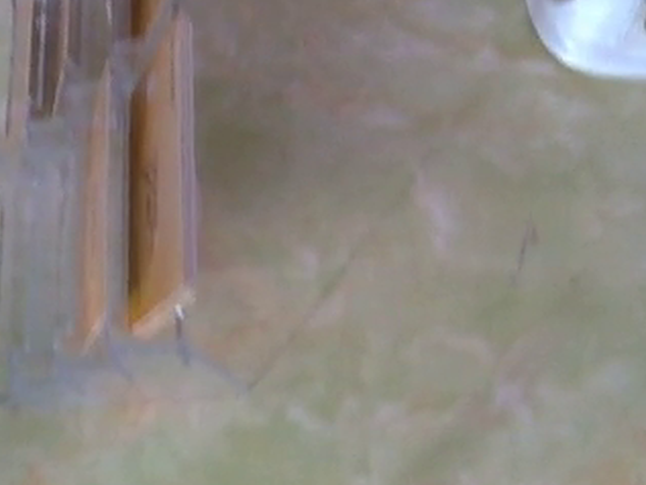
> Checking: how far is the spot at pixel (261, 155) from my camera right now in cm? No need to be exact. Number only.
34
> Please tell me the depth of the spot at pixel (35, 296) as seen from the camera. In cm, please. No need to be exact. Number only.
34
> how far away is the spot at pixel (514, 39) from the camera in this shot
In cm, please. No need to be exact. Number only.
35
